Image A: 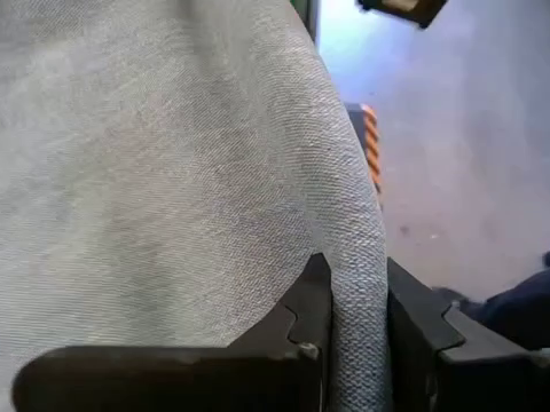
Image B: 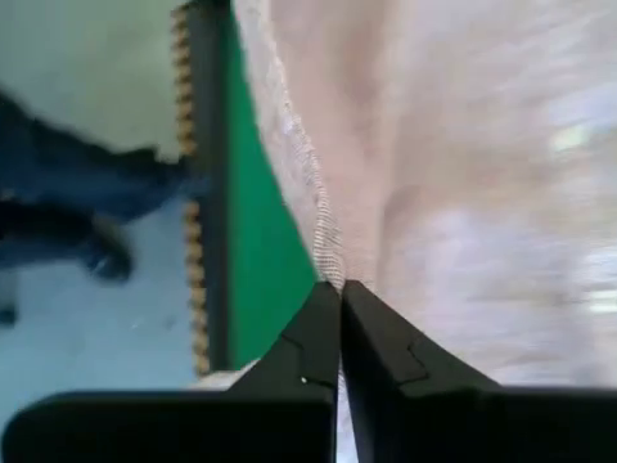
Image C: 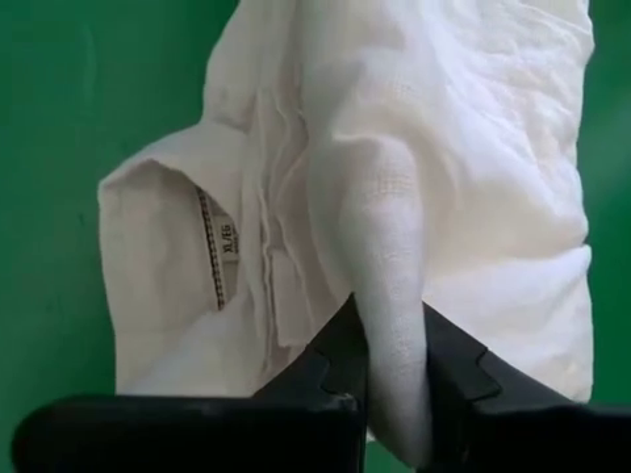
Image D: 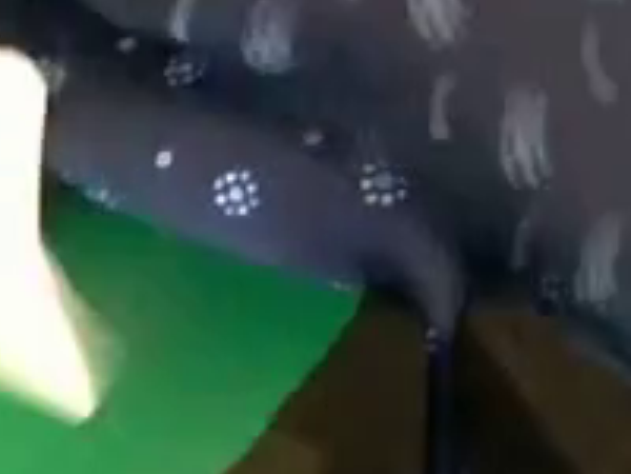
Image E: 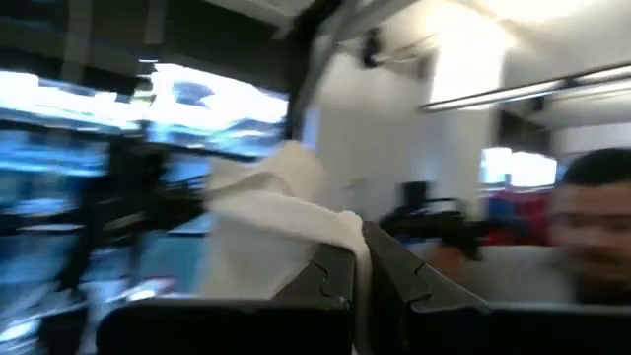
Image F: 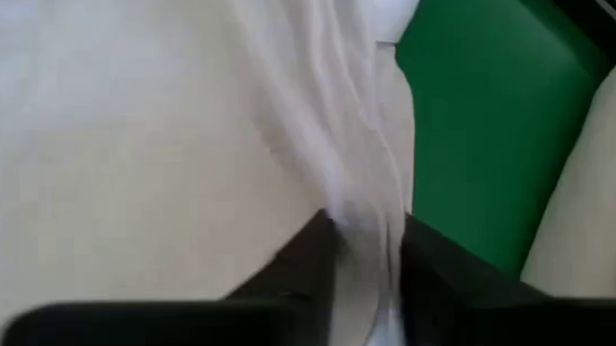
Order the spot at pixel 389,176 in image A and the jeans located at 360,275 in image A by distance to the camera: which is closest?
The jeans located at 360,275 in image A.
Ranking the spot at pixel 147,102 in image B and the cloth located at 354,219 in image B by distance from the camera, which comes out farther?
The spot at pixel 147,102 in image B.
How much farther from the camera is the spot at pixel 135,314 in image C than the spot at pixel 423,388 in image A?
9.8 cm.
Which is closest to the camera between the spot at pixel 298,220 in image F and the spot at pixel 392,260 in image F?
The spot at pixel 392,260 in image F.
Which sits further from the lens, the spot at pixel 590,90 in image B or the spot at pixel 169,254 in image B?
The spot at pixel 169,254 in image B.
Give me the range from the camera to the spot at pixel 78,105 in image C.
16.9 cm.
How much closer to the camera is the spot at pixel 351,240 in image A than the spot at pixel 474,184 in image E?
344.3 cm.
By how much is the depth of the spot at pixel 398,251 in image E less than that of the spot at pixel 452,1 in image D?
5.1 cm.
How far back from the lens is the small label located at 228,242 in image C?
16.6 cm.
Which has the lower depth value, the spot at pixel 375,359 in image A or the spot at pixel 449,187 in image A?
The spot at pixel 375,359 in image A.
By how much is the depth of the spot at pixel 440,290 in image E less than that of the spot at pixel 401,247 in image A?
110.8 cm.
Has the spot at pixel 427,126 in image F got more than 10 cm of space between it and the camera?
Yes.
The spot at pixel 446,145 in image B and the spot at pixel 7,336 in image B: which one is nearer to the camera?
The spot at pixel 446,145 in image B.
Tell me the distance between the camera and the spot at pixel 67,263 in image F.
17.0 cm.
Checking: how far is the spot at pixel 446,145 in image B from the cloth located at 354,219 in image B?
8.4 cm.
